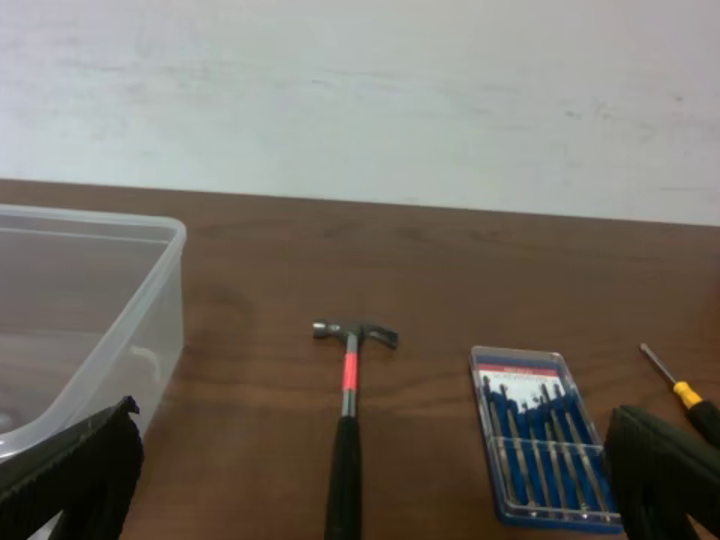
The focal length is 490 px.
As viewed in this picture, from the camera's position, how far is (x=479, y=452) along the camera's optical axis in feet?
0.995

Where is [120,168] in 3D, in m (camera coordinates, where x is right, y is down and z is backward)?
(-0.279, -0.118, -0.569)

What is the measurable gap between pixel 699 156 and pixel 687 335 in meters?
0.293

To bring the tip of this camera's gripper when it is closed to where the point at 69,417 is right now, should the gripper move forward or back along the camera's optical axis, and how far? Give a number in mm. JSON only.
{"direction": "forward", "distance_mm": 92}

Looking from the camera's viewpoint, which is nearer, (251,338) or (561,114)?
(251,338)

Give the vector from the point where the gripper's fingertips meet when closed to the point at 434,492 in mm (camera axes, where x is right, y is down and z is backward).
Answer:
(41, 93, -182)

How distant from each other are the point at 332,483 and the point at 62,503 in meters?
0.220

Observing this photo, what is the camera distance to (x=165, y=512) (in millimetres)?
256

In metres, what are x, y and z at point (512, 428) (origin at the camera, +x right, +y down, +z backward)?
(0.100, 0.104, -0.317)

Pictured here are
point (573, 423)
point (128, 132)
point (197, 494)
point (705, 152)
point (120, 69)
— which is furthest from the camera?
point (705, 152)

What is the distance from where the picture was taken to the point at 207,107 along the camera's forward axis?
534mm

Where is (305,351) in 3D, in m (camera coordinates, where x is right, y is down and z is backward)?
(-0.041, 0.062, -0.372)

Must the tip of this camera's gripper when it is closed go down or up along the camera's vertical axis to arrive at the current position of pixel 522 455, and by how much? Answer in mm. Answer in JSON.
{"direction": "down", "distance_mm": 80}

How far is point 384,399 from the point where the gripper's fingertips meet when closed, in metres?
0.248

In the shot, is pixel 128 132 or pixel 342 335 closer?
pixel 342 335

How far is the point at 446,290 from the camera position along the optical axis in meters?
0.463

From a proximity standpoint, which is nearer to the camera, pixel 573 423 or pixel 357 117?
pixel 573 423

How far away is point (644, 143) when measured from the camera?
58.3 cm

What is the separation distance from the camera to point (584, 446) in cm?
30.6

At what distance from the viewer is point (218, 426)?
30.6 centimetres

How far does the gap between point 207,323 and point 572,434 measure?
280 mm

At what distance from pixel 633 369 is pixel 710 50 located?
1.300ft

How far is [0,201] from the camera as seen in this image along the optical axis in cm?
54.2

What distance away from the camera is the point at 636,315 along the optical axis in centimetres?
44.8

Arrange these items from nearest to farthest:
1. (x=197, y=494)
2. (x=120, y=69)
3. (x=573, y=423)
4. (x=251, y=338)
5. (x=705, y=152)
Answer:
1. (x=197, y=494)
2. (x=573, y=423)
3. (x=251, y=338)
4. (x=120, y=69)
5. (x=705, y=152)

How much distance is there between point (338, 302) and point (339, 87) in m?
0.252
